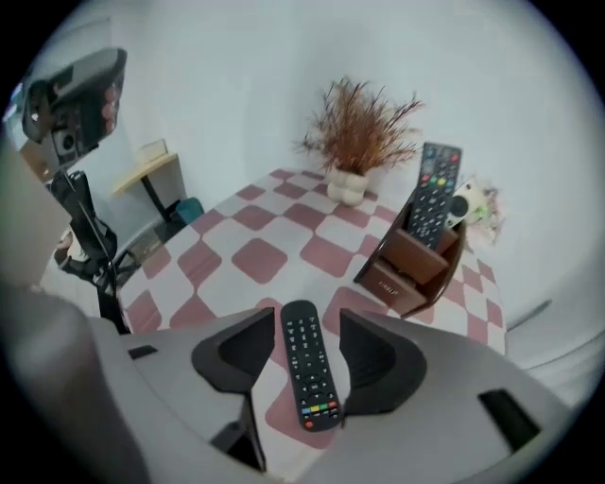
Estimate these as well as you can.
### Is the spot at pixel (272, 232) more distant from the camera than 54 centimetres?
no

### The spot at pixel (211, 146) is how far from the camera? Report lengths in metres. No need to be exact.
The distance from the camera to the spot at pixel (211, 146) is 0.61 metres.

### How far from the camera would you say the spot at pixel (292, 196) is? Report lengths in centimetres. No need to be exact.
The range from the camera to the spot at pixel (292, 196) is 37 centimetres.

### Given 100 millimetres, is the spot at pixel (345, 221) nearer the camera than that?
no

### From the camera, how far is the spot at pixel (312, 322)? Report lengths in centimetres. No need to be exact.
The range from the camera to the spot at pixel (312, 322) is 16 centimetres.

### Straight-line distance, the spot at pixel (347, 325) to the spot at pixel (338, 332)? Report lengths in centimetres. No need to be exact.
The spot at pixel (338, 332) lies at a distance from the spot at pixel (347, 325) of about 11 centimetres.

